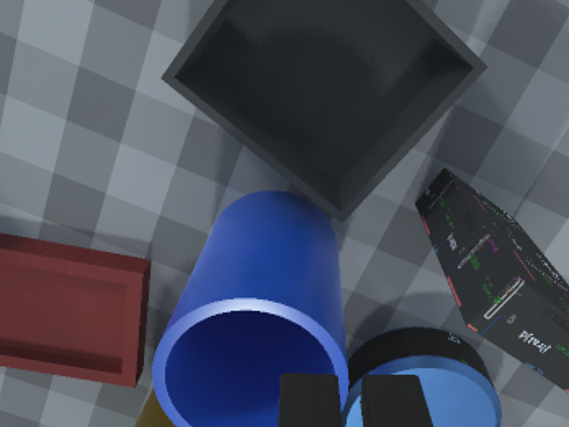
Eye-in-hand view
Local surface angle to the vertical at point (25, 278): 90°
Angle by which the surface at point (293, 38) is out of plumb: 90°
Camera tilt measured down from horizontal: 69°
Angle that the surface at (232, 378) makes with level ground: 90°
